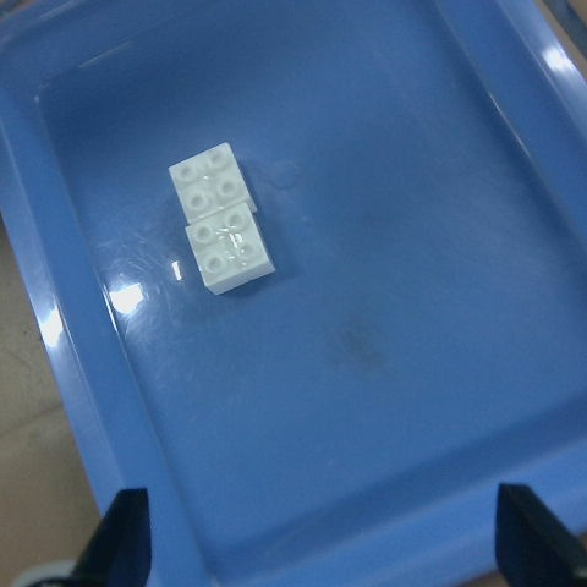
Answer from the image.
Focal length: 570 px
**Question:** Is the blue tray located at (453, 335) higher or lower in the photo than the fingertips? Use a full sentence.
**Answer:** The blue tray located at (453, 335) is higher in the photo.

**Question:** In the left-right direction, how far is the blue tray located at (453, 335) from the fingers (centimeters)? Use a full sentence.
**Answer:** The lateral move that lines the hand up with the blue tray located at (453, 335) is 7 centimeters right.

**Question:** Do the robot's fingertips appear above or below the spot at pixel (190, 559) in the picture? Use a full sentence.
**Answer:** The robot's fingertips appear above the spot at pixel (190, 559) in the picture.

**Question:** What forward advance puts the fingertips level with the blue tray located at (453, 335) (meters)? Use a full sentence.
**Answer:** The gripper's remaining advance to be level with the blue tray located at (453, 335) is 0.10 meters.

